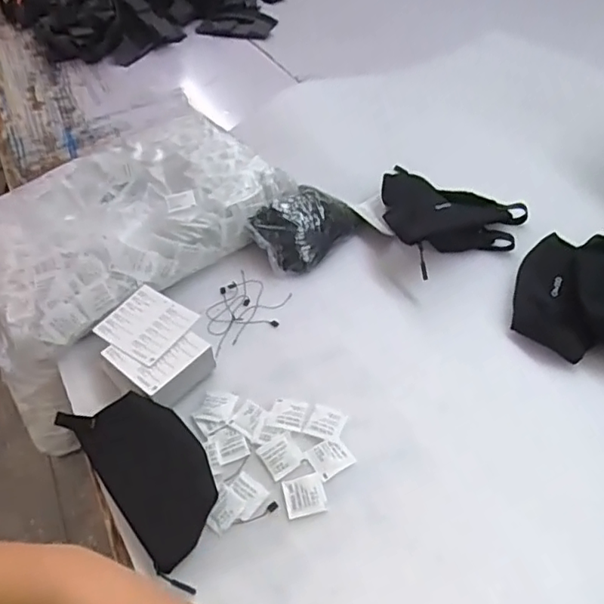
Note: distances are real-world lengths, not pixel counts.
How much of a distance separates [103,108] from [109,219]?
1.770 feet

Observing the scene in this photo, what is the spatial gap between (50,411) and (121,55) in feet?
2.947

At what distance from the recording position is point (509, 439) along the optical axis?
604 millimetres

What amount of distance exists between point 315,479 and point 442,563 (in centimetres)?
14.4

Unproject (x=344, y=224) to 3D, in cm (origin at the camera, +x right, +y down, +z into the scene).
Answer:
(6.2, -11.3, 84.2)

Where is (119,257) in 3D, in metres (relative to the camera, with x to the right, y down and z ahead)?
(-0.236, -0.058, 0.747)

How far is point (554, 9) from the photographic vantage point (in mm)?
1134

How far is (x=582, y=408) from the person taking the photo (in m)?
0.624

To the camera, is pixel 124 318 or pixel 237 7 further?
pixel 237 7

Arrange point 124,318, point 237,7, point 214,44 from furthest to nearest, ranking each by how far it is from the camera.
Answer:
point 237,7 → point 214,44 → point 124,318

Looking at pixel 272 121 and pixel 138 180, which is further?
pixel 272 121

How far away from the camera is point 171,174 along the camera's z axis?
34.50 inches

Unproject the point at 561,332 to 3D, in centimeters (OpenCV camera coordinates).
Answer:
(30.7, 3.6, 68.4)

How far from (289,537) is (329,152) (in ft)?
2.873

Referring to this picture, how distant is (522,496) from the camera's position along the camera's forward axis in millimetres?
564

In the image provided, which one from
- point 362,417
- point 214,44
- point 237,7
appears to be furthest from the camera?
point 237,7

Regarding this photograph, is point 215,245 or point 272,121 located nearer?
point 215,245

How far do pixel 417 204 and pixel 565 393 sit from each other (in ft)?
0.938

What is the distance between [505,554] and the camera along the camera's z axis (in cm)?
53.1

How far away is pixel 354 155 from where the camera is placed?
1.256 m

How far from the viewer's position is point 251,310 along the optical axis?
2.529 ft

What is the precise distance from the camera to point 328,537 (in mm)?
556

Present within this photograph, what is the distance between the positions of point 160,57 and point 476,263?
978 mm
